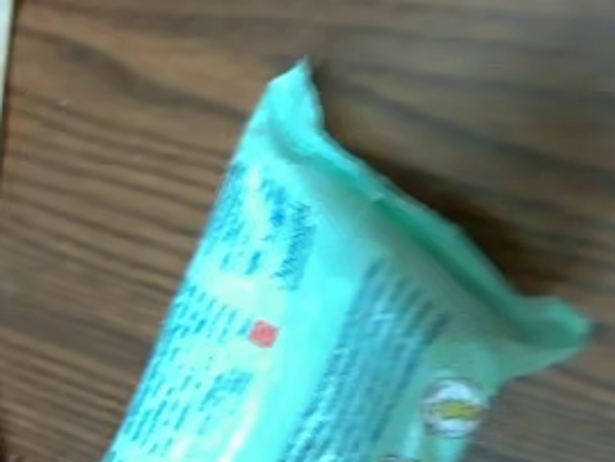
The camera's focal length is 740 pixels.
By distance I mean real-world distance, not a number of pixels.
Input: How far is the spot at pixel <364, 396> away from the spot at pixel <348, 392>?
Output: 4mm
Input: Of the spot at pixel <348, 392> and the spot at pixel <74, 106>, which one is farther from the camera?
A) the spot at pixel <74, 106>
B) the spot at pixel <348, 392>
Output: A
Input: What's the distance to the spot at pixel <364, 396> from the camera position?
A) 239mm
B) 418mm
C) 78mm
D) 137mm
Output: D
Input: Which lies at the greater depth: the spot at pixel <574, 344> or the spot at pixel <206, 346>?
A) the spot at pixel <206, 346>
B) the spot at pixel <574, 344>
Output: A
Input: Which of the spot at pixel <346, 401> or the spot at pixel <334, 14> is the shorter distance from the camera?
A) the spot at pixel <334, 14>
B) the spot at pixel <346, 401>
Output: B
